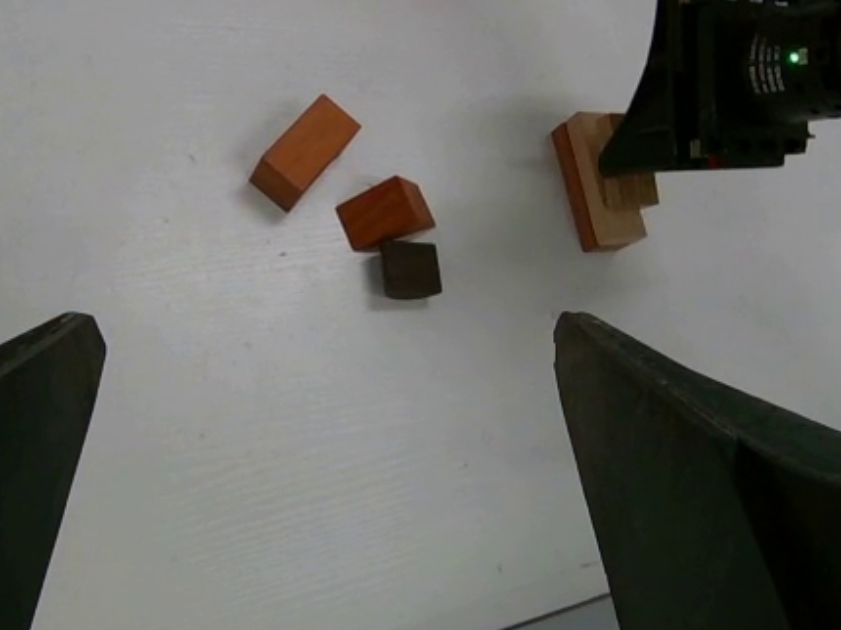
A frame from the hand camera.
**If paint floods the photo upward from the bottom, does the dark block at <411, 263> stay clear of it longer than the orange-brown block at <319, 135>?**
No

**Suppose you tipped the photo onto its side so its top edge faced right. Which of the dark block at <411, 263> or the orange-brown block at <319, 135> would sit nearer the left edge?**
The dark block

